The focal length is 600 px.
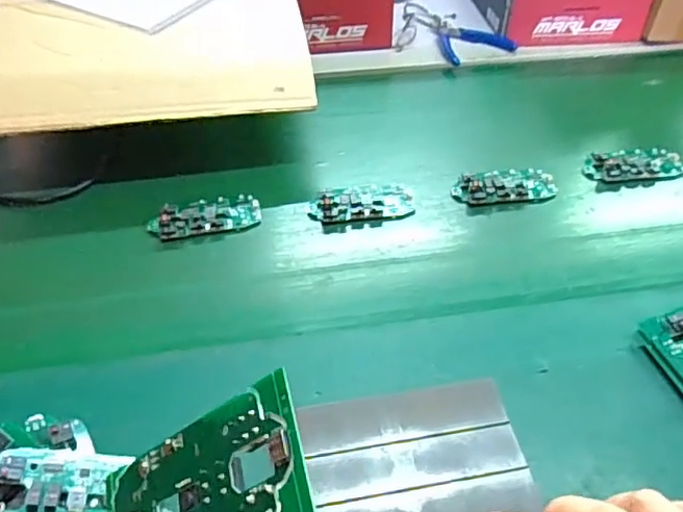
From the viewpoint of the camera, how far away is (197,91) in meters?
0.557

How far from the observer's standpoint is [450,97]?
0.732 meters

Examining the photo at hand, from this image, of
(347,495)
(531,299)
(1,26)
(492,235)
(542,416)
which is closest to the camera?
(347,495)

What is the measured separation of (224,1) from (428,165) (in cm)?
28.7

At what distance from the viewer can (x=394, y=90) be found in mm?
743

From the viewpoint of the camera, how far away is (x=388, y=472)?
35.6cm

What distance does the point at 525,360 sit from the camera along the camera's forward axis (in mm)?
423

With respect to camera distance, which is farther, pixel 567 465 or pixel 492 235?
pixel 492 235

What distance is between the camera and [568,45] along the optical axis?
2.542 ft

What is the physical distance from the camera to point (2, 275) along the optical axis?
497 millimetres

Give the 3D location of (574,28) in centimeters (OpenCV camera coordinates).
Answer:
(29.7, -29.1, 76.1)

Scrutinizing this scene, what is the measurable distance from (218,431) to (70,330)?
287 mm

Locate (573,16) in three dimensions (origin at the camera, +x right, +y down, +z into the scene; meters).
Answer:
(0.293, -0.303, 0.753)

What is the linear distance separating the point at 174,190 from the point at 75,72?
14.0 centimetres

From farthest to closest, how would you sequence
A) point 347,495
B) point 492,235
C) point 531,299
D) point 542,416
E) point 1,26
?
point 1,26 > point 492,235 > point 531,299 > point 542,416 > point 347,495

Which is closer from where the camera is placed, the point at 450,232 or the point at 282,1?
the point at 450,232

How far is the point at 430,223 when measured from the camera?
54.2cm

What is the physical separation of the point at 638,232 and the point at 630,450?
21.8cm

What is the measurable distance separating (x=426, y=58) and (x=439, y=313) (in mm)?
418

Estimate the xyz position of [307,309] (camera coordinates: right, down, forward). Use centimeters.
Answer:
(-2.6, 4.1, 46.0)

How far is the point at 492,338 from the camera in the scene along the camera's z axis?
43.9cm

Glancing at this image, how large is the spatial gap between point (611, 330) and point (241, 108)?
1.210 feet

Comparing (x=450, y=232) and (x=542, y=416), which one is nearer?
(x=542, y=416)
